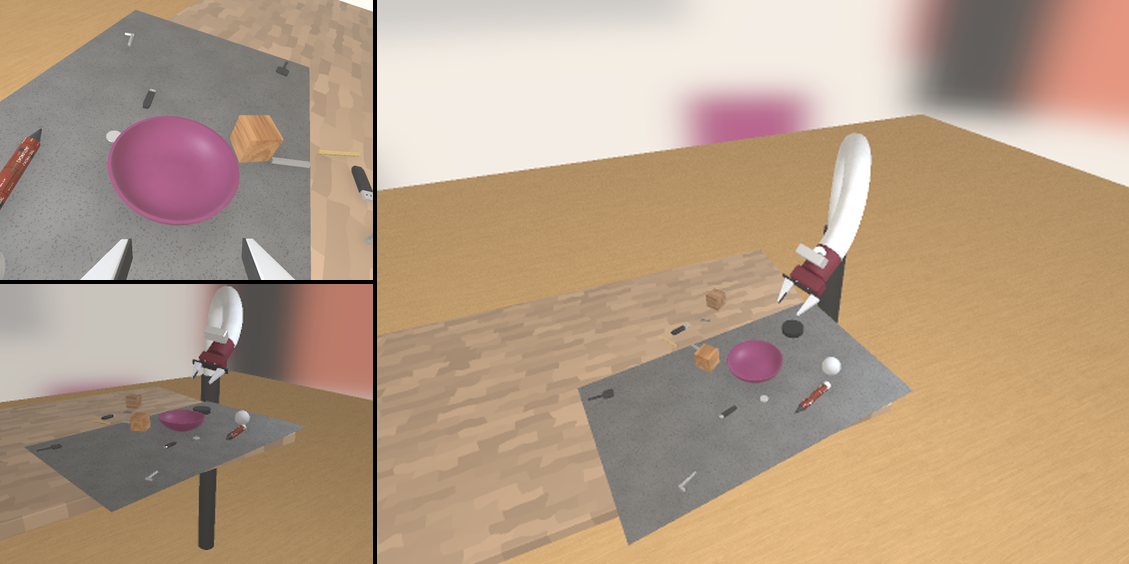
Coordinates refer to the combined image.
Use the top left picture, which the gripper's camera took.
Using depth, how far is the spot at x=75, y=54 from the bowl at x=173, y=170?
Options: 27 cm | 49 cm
27 cm
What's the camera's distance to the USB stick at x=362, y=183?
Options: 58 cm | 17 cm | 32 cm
32 cm
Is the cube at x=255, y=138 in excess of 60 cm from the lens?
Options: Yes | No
No
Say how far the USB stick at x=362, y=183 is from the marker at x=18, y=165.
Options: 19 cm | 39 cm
39 cm
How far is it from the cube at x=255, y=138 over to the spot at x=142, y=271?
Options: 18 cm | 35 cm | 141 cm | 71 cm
18 cm
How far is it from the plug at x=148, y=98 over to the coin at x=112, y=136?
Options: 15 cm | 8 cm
8 cm
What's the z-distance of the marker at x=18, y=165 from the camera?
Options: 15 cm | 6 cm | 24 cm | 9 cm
24 cm
